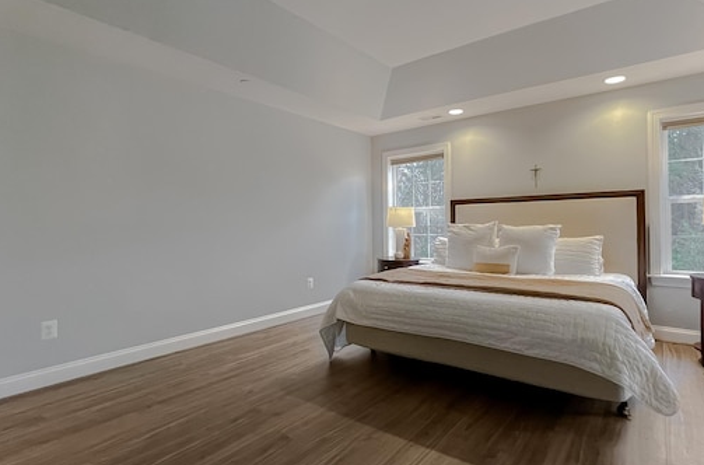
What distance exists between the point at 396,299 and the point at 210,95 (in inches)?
102

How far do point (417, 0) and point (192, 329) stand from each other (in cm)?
329

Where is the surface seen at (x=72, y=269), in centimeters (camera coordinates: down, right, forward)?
(26, -200, 288)

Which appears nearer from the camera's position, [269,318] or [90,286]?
[90,286]

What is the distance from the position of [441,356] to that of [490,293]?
53 cm

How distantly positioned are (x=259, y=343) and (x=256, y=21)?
2.70 meters

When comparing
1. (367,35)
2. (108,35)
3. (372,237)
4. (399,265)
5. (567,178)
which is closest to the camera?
(108,35)

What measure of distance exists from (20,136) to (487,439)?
11.2 ft

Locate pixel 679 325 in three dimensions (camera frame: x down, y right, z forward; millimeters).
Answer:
(822, 2907, 3201)

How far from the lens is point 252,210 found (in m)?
4.03

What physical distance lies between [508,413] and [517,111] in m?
3.20

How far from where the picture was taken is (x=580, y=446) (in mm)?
1801

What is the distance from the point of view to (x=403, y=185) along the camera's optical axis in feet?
17.2

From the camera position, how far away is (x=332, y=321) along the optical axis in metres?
3.06

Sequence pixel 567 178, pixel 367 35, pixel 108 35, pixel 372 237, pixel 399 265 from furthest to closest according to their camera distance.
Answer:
pixel 372 237
pixel 399 265
pixel 567 178
pixel 367 35
pixel 108 35

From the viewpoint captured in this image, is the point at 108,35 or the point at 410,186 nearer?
the point at 108,35

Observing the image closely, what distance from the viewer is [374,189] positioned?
17.8 feet

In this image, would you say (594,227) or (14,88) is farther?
(594,227)

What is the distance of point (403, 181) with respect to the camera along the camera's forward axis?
523 centimetres

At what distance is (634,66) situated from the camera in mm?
2875

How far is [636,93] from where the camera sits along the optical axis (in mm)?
3347

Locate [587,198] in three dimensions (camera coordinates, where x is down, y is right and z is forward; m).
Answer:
(-0.34, 2.33, 3.59)

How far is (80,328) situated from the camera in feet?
9.57
